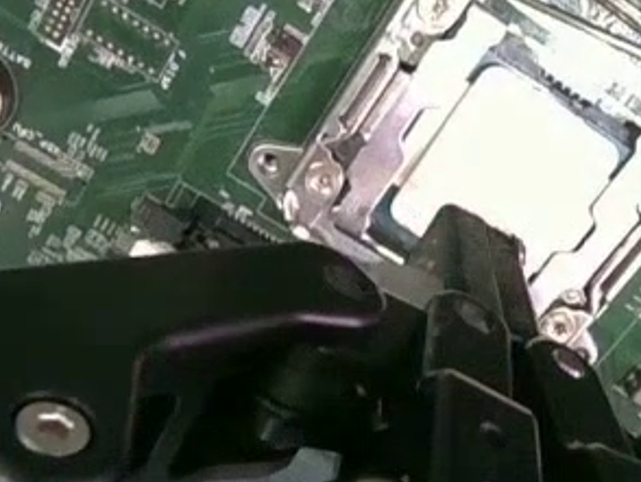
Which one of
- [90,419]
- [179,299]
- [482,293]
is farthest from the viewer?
[482,293]

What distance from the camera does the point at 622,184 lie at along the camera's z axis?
200 millimetres

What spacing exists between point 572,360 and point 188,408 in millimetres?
59

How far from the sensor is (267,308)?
99 mm

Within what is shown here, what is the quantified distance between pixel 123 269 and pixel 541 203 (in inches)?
5.14

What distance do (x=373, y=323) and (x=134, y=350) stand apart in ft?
0.12

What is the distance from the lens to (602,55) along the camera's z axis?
195mm

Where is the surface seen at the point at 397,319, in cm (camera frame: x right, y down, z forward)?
(1.1, 1.1, 11.9)

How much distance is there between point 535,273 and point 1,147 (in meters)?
0.13

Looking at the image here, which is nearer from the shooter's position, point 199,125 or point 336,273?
point 336,273

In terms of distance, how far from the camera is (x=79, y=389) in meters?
0.08

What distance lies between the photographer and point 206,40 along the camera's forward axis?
0.662 feet

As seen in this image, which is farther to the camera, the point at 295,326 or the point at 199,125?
the point at 199,125

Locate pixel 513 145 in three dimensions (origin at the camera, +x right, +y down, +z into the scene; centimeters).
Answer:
(4.4, -2.2, 19.7)

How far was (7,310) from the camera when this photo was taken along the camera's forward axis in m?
0.08

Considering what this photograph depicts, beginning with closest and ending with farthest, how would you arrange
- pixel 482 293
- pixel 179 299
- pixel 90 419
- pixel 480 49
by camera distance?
pixel 90 419 → pixel 179 299 → pixel 482 293 → pixel 480 49

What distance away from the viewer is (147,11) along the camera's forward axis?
0.20 metres

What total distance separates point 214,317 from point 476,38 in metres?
0.12

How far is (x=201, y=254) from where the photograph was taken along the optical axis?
4.08 inches

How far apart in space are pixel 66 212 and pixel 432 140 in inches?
3.61

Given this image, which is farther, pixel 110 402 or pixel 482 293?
pixel 482 293

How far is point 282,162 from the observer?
210 mm

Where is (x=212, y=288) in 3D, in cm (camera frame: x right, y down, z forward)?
(-1.2, 0.6, 9.8)
